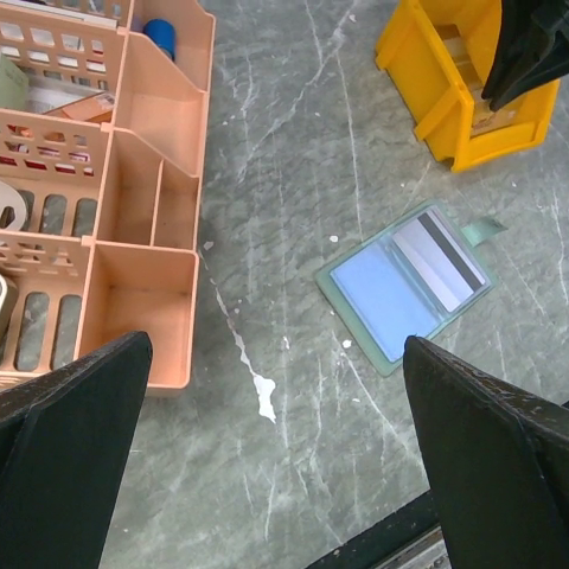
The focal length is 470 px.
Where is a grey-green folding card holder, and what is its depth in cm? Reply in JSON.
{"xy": [416, 275], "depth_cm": 41.6}
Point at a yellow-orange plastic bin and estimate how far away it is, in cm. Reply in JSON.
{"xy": [411, 50], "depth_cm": 44.6}
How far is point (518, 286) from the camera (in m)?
0.453
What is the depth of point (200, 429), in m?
0.344
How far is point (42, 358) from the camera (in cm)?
32.8
